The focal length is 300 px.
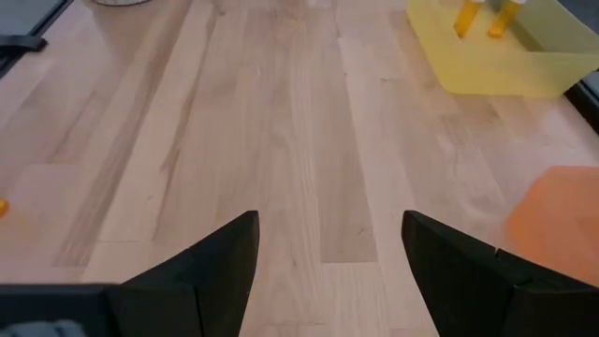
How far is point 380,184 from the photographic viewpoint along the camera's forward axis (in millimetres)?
301

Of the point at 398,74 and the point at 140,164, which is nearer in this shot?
the point at 140,164

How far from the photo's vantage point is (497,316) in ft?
0.203

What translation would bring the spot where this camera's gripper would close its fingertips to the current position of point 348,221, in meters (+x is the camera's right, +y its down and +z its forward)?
(0.033, 0.028, 0.166)

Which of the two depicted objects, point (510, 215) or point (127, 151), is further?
point (127, 151)

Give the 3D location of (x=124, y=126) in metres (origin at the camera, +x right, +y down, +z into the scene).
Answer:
(-0.191, -0.047, 0.326)

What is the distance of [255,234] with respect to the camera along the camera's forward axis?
3.87 inches

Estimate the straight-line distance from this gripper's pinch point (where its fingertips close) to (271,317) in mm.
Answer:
149

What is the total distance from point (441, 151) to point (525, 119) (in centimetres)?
13.8

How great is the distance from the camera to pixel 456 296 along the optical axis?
2.95 inches

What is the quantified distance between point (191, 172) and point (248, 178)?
56mm

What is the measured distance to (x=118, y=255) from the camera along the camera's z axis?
24.3 cm

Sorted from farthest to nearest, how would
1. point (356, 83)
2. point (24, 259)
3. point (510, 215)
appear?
point (356, 83)
point (510, 215)
point (24, 259)

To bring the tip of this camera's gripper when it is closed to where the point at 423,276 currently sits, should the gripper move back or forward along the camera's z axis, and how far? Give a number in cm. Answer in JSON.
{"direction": "back", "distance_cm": 1.9}

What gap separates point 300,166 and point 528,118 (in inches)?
11.74

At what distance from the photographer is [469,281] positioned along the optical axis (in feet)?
0.229

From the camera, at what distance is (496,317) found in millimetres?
62

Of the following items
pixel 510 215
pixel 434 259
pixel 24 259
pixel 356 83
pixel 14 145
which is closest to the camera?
pixel 434 259

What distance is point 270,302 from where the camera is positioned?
0.229m

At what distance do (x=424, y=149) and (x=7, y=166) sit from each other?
1.373 feet

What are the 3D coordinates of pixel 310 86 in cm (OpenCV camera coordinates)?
(1.2, -10.6, 38.6)

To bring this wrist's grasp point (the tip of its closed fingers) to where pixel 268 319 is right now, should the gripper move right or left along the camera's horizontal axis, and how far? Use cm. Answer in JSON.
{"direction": "left", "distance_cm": 3.5}

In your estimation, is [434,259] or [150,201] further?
[150,201]

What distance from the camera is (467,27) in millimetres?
471

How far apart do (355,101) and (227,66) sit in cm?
17.3

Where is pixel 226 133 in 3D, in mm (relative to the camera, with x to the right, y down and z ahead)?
(-80, -40, 330)

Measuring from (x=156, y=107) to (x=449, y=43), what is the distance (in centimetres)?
36.3
